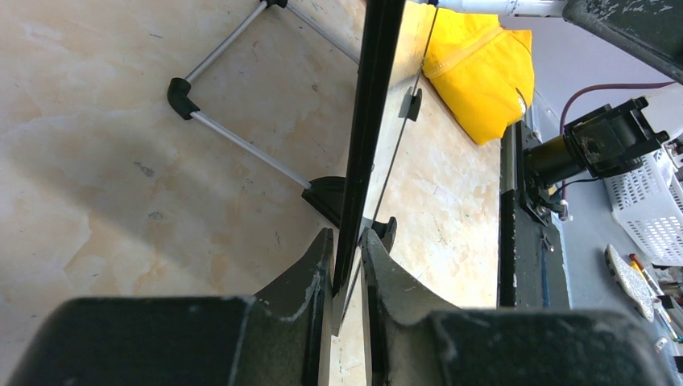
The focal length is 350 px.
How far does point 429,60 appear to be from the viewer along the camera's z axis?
0.409 metres

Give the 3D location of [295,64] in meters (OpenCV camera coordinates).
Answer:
(-0.042, -0.104, 0.280)

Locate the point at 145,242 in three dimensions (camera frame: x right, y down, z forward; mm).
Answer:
(-96, 24, 164)

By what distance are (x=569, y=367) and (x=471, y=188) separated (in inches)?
15.33

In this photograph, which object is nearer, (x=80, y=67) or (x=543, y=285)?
(x=80, y=67)

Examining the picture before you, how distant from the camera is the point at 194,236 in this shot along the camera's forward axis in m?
0.180

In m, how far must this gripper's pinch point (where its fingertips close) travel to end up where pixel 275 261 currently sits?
0.072

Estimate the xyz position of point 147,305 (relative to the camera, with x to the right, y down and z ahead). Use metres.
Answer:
(-0.019, 0.011, 0.033)

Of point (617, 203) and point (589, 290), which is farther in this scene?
point (617, 203)

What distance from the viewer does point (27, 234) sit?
138 millimetres

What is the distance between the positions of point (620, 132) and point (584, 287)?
0.223 metres

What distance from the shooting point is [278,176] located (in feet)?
0.749

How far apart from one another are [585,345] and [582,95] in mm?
855

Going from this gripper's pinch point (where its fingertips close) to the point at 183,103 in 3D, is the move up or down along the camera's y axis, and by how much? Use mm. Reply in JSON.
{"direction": "up", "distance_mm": 71}

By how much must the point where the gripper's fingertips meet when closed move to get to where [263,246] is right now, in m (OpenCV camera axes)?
(-0.049, 0.012, 0.054)

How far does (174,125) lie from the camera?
0.195 metres

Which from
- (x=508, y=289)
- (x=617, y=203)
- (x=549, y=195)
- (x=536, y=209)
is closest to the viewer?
(x=508, y=289)

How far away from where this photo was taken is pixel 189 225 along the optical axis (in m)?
0.180

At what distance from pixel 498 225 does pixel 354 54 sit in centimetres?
25.1

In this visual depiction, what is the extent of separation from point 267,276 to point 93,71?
14.1 centimetres

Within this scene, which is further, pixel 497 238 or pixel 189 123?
pixel 497 238

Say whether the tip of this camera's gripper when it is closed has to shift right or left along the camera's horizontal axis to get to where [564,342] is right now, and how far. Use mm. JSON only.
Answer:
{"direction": "right", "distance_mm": 19}

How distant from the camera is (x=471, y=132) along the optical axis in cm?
44.2

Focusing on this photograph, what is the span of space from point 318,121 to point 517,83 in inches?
15.48

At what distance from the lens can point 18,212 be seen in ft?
0.456

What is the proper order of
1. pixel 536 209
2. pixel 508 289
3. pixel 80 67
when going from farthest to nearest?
pixel 536 209 → pixel 508 289 → pixel 80 67

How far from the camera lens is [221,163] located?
20.5 centimetres
